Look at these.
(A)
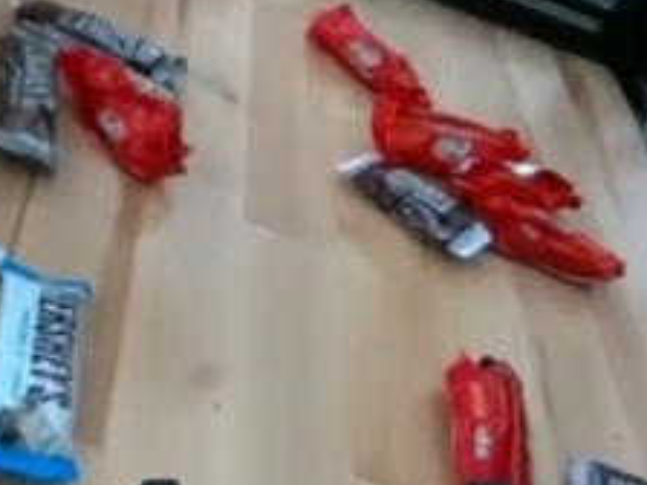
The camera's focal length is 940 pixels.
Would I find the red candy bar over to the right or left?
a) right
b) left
b
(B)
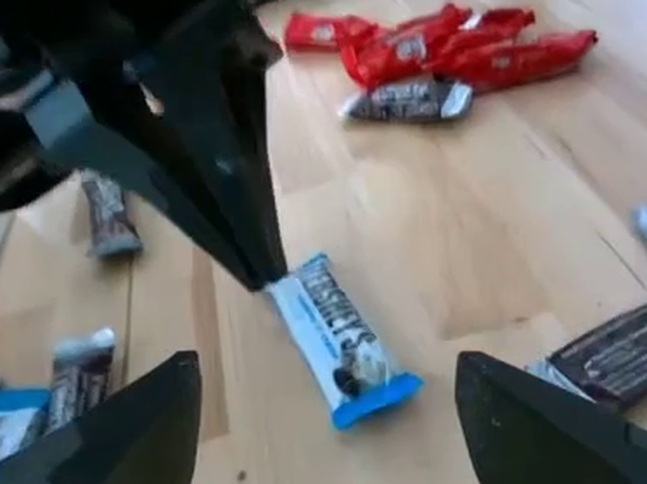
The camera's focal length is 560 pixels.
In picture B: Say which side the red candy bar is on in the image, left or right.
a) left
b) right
b
